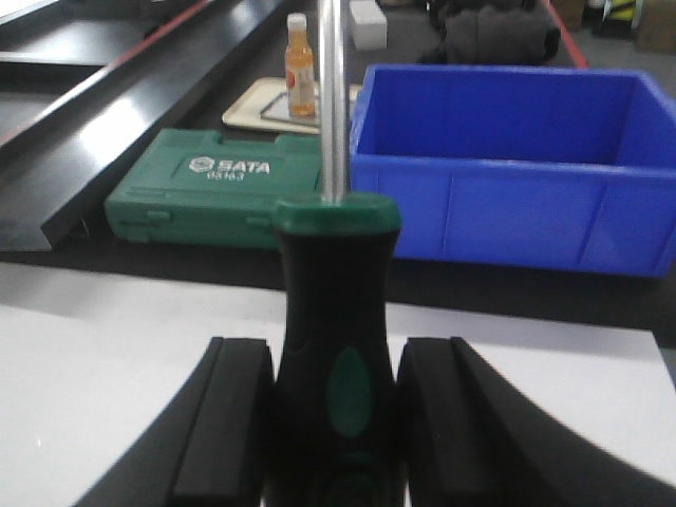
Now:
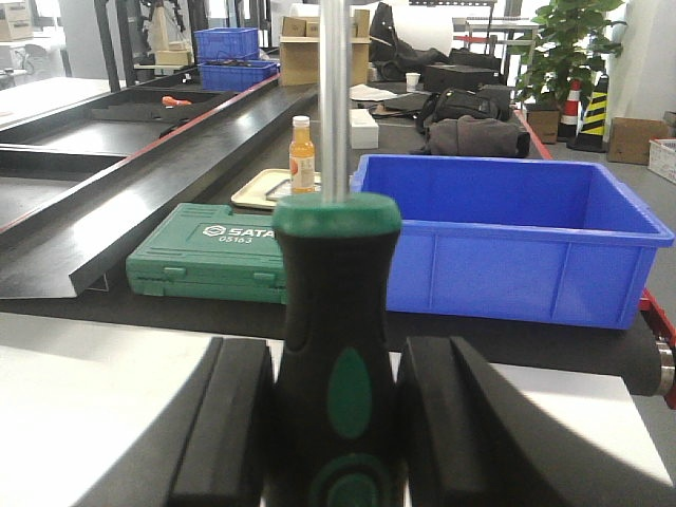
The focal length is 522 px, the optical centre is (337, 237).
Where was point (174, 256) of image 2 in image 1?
[158, 197]
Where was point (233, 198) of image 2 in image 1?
[225, 117]
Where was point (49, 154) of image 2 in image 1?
[24, 64]
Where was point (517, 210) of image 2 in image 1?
[544, 131]
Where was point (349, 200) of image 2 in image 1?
moved
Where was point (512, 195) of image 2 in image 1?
[540, 115]
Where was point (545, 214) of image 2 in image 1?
[576, 136]
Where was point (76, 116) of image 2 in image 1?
[56, 13]
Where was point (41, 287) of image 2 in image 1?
[14, 237]
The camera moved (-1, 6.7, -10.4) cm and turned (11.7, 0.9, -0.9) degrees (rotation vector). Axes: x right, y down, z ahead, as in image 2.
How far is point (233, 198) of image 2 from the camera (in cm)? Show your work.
Same point in image 1: (225, 117)
Lens distortion: small
Corrected for the turn = (225, 117) rotated by (-11.7, -0.9, 0.9) degrees = (220, 224)
Parallax in y = 224 - 198 = 26 px
Pixels from centre = 224 - 237 = -13 px
Depth = (focal length * move down - pixels from centre * move ahead) / parallax = (522 * 6.7 - (-13) * (-10.4)) / 26 = (3497.4 - 135.2) / 26 = 3362.2 / 26 = 129.3 cm
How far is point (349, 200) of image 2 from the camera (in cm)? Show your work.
Same point in image 1: it moved, so can't triangulate
Depth by eye ~ 9.5 cm
